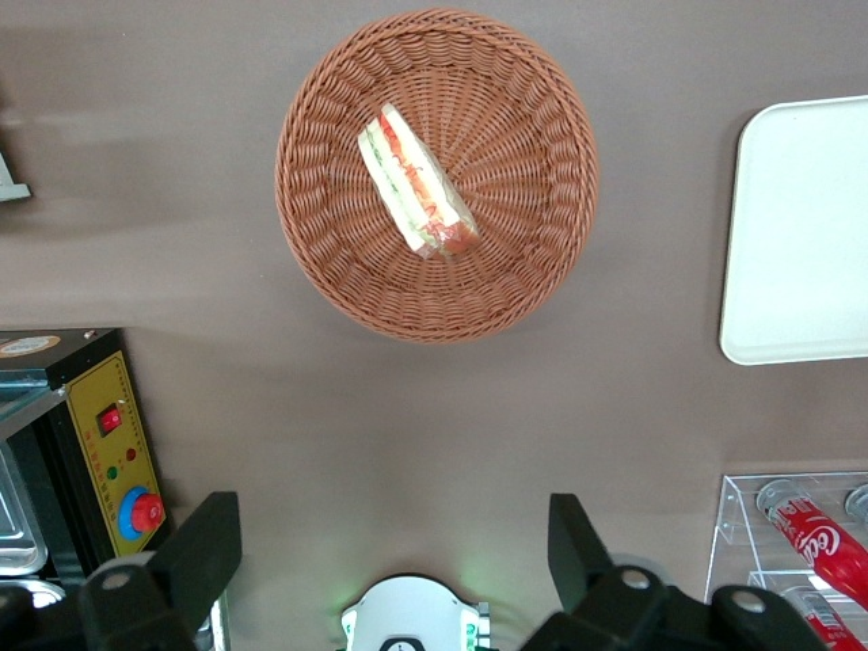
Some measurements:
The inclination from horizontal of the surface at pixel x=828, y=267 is 1°.
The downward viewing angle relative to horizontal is 71°.
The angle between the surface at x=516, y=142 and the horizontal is 4°.
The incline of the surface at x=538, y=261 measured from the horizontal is 60°.
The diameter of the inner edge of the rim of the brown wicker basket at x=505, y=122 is 27.3 cm.
